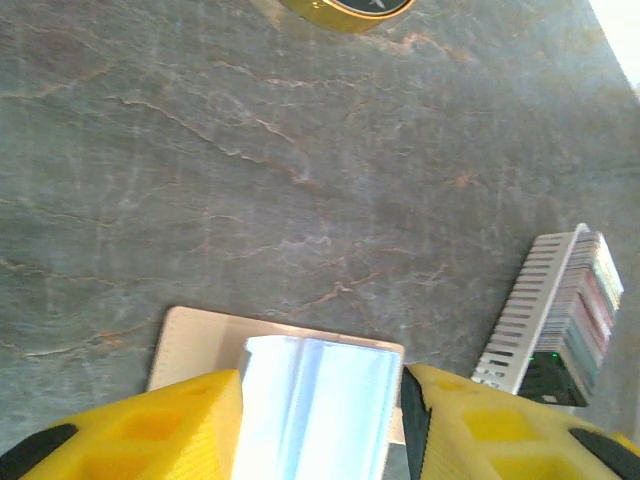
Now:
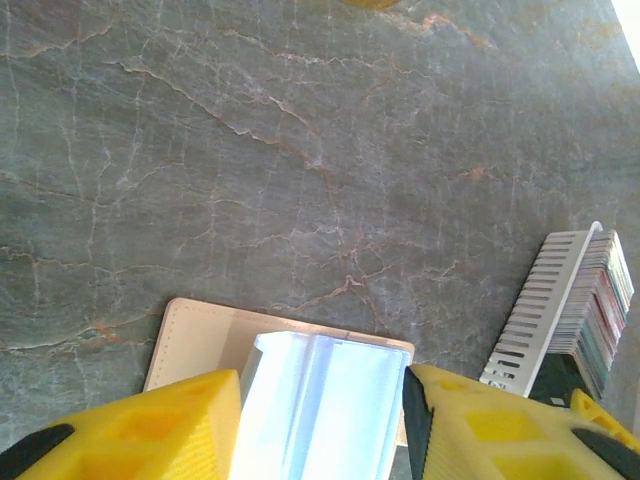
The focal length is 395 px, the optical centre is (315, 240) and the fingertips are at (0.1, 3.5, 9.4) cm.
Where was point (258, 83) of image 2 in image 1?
[246, 107]
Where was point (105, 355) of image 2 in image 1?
[111, 360]
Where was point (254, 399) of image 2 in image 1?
[249, 399]
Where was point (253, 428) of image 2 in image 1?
[249, 426]
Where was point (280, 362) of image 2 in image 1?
[272, 364]
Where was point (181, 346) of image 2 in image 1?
[180, 350]
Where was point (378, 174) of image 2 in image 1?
[363, 186]
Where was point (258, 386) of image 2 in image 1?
[251, 387]
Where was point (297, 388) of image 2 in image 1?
[290, 388]
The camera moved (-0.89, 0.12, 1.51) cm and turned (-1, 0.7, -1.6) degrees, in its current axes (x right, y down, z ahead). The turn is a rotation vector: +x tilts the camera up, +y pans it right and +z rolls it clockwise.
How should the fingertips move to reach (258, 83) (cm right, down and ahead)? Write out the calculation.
Match in image 1: (246, 107)
Lens distortion: small
With the camera's turn undone = (246, 107) rotated by (1, -0.7, 1.6) degrees = (244, 97)
Disparity in x = 244 - 258 = -14 px
Pixels from centre = 244 - 315 = -71 px
Depth = (focal length * move right - pixels from centre * move ahead) / disparity = (395 * (-0.89) - (-71) * 1.51) / (-14) = (-351.55 - (-107.21)) / (-14) = -244.34 / (-14) = 17.5 cm
Right of the camera = (x - centre x) * depth / focal length = (258 - 315) * 17.5 / 395 = -2.5 cm
Down from the camera = (y - centre y) * depth / focal length = (83 - 240) * 17.5 / 395 = -7.0 cm
Offset = (right, down, depth) - fingertips = (-2.5, -7.0, 17.5) - (0.1, 3.5, 9.4) = (-2.6, -10.5, 8.1) cm
Between the fingers? no
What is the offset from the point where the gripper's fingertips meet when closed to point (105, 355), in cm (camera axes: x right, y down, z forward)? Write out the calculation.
Match in image 1: (111, 360)
Lens distortion: small
With the camera's turn undone = (111, 360) rotated by (1, -0.7, 1.6) degrees = (103, 347)
Disparity in y = 347 - 355 = -8 px, too small to triangulate
Depth by eye ≈ 14.5 cm
Right of the camera = (x - centre x) * depth / focal length = (105 - 315) * 14.5 / 395 = -7.7 cm
Down from the camera = (y - centre y) * depth / focal length = (355 - 240) * 14.5 / 395 = 4.2 cm
Offset = (right, down, depth) - fingertips = (-7.7, 4.2, 14.5) - (0.1, 3.5, 9.4) = (-7.8, 0.7, 5.1) cm
Between the fingers? no
